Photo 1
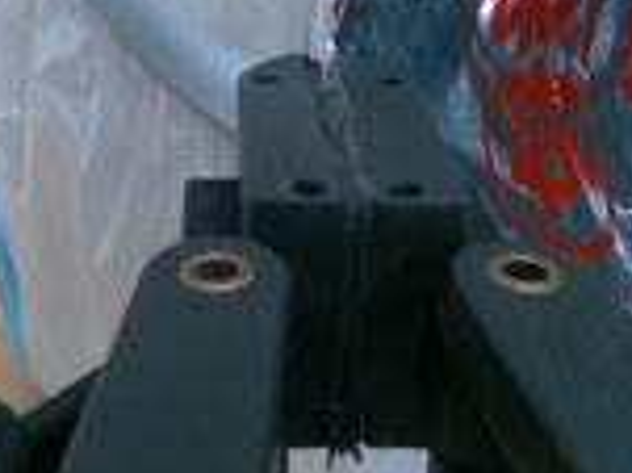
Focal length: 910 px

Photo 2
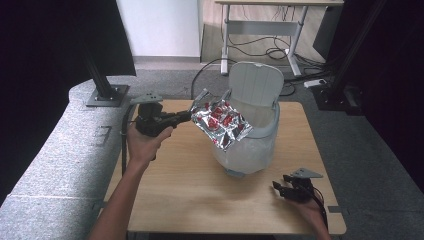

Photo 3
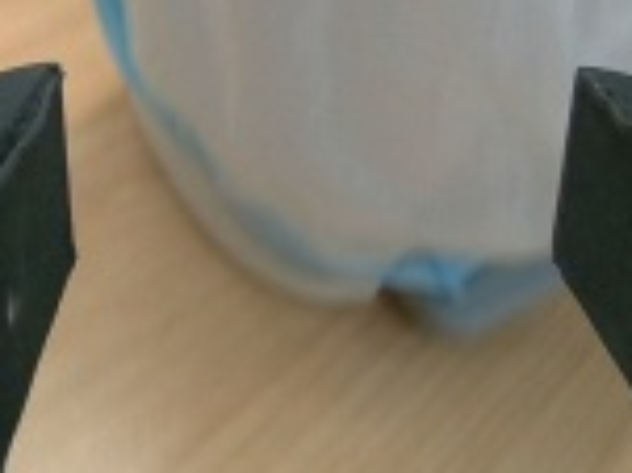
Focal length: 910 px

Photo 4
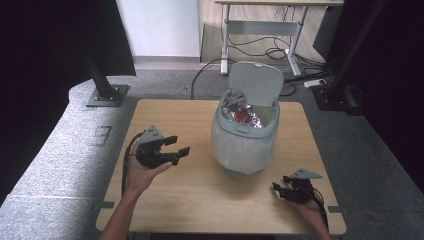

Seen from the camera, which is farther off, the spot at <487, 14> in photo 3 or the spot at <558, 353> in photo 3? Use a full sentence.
Between the spot at <487, 14> in photo 3 and the spot at <558, 353> in photo 3, the greater distance from the camera belongs to the spot at <558, 353> in photo 3.
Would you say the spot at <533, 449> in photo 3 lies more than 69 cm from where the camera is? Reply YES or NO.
NO.
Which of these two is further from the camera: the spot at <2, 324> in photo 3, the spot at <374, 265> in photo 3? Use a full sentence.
Between the spot at <2, 324> in photo 3 and the spot at <374, 265> in photo 3, the object deeper in the scene is the spot at <374, 265> in photo 3.
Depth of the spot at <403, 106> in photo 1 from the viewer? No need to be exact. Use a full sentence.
The spot at <403, 106> in photo 1 is at a depth of 11 cm.
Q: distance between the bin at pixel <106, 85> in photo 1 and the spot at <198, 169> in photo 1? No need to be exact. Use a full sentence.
distance from the bin at pixel <106, 85> in photo 1 to the spot at <198, 169> in photo 1 is roughly 4 cm
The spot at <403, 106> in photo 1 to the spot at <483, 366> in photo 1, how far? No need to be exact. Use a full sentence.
The spot at <483, 366> in photo 1 lies at a distance from the spot at <403, 106> in photo 1 of about 4 cm.
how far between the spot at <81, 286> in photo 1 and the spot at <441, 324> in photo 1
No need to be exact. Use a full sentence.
A straight line from the spot at <81, 286> in photo 1 to the spot at <441, 324> in photo 1 would be 21 cm long.
